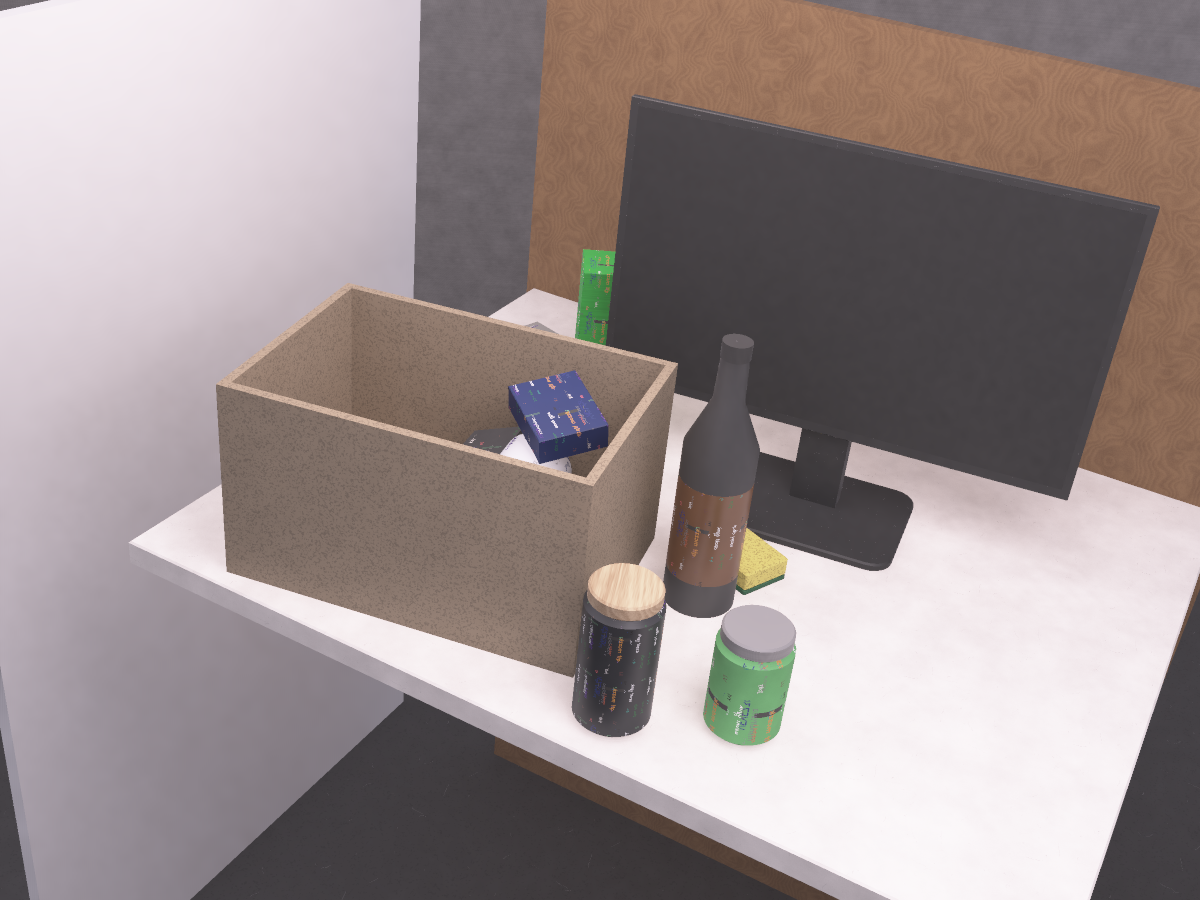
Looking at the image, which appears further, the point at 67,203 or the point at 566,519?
the point at 67,203

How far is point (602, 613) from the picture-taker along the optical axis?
48.10 inches

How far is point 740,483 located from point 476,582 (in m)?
0.273

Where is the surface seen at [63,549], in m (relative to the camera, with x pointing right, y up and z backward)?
(-0.656, -0.122, -1.728)

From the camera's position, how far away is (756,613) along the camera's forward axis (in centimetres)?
128.0

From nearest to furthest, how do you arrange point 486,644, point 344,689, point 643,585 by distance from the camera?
point 643,585
point 486,644
point 344,689

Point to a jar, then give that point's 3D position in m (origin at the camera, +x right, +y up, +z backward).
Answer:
(750, 675), at (0.133, -0.199, -1.247)

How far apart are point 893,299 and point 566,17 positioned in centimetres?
67.6

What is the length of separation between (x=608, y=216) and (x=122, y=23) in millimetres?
703

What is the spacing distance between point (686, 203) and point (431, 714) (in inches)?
56.43

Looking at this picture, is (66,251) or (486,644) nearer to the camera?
(486,644)

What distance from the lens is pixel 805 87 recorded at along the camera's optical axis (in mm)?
1756

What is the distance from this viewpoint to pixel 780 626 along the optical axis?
1.267 m

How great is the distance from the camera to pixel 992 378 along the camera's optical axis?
148.0 centimetres

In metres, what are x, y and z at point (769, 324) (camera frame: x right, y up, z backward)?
(0.186, 0.138, -1.549)

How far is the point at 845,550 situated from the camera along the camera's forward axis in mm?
1565

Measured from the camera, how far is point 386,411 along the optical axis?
1599 millimetres

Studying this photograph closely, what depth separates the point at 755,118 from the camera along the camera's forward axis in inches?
71.10
